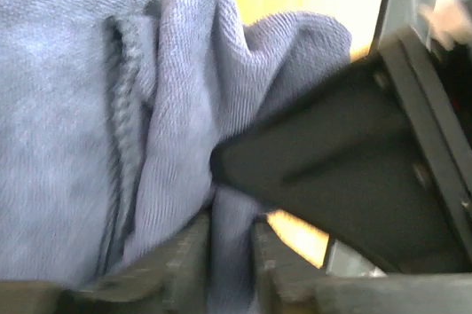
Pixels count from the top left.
Does the end effector need a leftward or rightward shift to align with the cloth at (103, 83)?
Answer:
left
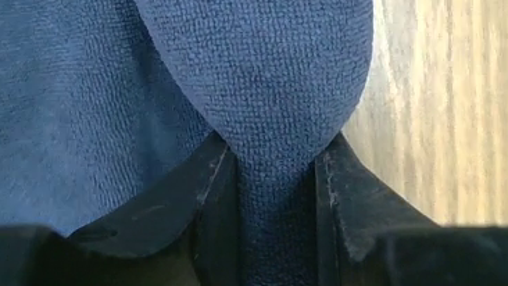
Does the end effector need a leftward or rightward shift to align with the blue towel at (53, 71)?
Answer:
left
